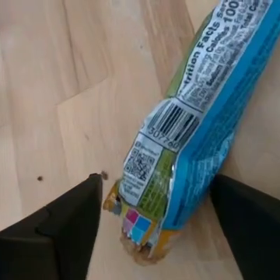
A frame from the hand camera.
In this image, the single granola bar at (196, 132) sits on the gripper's right.
